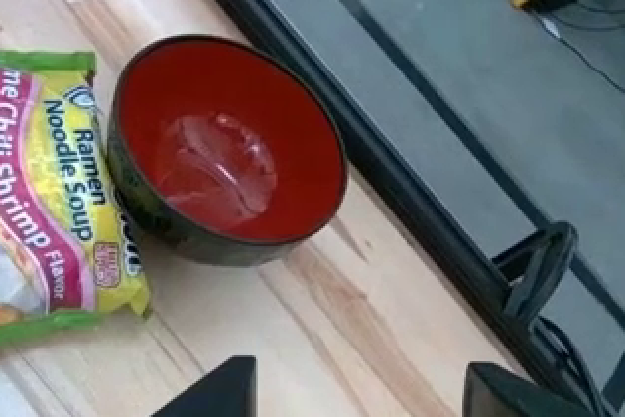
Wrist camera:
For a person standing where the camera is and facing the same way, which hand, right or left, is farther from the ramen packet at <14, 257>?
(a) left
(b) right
b
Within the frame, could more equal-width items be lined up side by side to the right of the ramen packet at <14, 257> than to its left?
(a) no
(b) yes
b
